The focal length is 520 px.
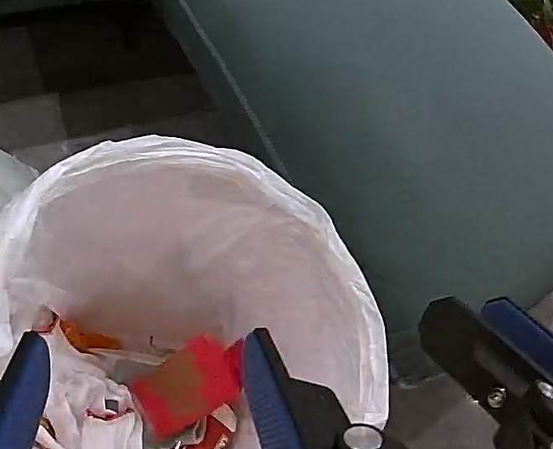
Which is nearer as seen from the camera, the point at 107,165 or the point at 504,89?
the point at 107,165

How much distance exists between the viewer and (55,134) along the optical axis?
858 millimetres

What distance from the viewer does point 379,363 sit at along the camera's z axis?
1.047 ft

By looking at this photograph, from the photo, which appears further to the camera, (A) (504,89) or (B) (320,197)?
(A) (504,89)

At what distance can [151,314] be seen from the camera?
1.514 ft

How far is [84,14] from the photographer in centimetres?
102.5

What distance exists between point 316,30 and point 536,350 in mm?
535

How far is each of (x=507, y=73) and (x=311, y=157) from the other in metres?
0.41

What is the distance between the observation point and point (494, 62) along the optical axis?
0.74m

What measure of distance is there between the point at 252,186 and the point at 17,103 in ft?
2.33

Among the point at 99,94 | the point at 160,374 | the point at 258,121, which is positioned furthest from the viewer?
the point at 99,94

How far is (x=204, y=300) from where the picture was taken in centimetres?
45.2

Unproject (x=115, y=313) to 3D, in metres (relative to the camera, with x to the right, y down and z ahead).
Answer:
(-0.145, 0.083, 0.453)

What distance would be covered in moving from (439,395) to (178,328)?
657 millimetres

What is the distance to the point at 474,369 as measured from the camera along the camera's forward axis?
0.14m

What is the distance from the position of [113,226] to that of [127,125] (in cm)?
61.8

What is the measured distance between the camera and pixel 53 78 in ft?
3.00

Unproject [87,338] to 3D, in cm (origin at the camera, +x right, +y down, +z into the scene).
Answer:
(-17.2, 10.8, 44.9)

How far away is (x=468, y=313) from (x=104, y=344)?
0.39 m

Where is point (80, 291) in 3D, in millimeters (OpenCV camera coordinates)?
(-164, 58, 412)

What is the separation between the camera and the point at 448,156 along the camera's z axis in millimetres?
590

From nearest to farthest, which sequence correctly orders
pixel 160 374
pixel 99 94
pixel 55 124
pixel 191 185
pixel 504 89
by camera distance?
pixel 191 185 → pixel 160 374 → pixel 504 89 → pixel 55 124 → pixel 99 94

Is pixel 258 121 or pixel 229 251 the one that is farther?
pixel 258 121
